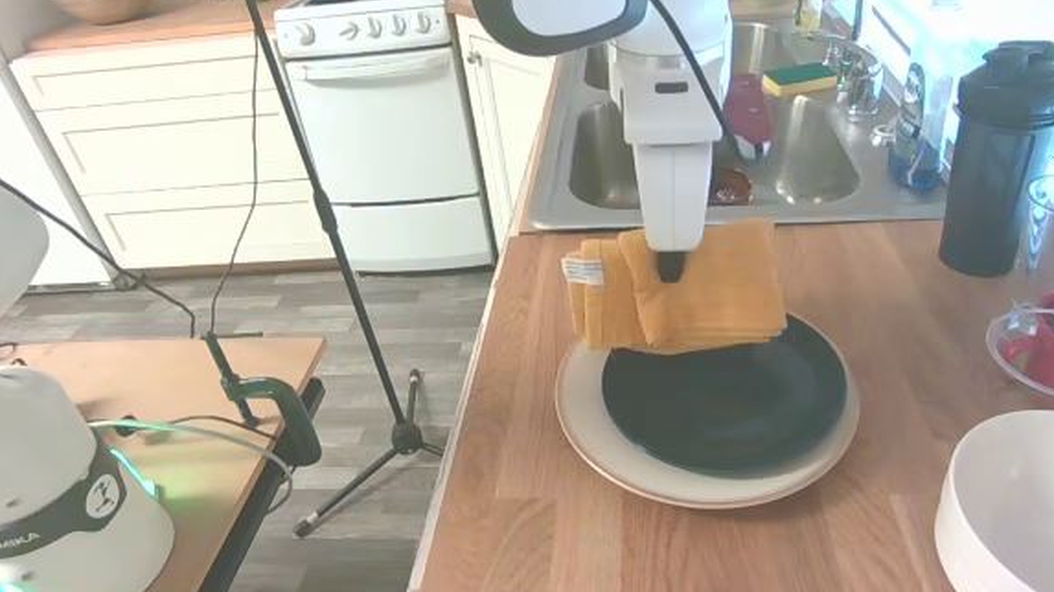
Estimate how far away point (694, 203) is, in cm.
47.1
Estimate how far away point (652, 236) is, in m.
0.487
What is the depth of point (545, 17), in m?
0.434
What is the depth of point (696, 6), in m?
0.455
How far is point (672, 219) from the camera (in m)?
0.478
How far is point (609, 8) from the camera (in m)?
0.433
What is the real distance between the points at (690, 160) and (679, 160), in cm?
0.7
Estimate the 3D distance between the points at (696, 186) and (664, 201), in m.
0.023
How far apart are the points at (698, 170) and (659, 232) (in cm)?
5.1
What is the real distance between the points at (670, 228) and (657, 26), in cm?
13.3
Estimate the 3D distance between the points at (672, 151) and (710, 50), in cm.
7.4
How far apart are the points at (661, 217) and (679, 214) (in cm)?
1.3
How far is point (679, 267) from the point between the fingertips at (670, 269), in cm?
1.9
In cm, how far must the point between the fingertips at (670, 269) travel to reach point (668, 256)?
3.0
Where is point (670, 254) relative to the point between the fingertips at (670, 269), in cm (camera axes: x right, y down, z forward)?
-0.4, -1.4, -2.8
